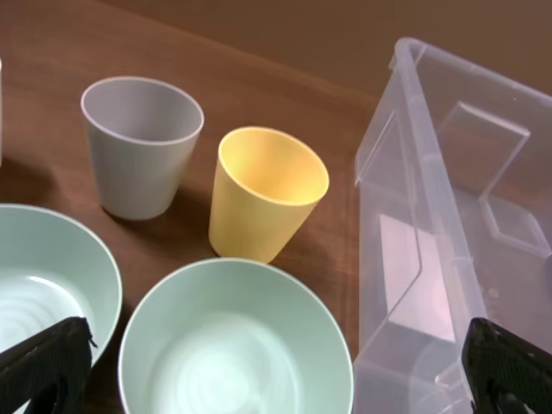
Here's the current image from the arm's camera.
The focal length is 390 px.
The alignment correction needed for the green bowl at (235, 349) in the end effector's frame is 1.1 inches left and 4.7 inches down.
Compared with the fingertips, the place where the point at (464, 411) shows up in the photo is lower.
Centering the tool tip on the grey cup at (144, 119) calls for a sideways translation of 4.0 inches left.
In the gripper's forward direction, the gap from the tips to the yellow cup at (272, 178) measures 8.1 inches.
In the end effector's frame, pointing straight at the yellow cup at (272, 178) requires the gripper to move down.
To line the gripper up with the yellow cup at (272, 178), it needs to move 0.2 inches left.
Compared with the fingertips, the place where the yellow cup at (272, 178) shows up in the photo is higher.
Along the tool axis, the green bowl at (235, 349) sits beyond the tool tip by 4.2 inches.
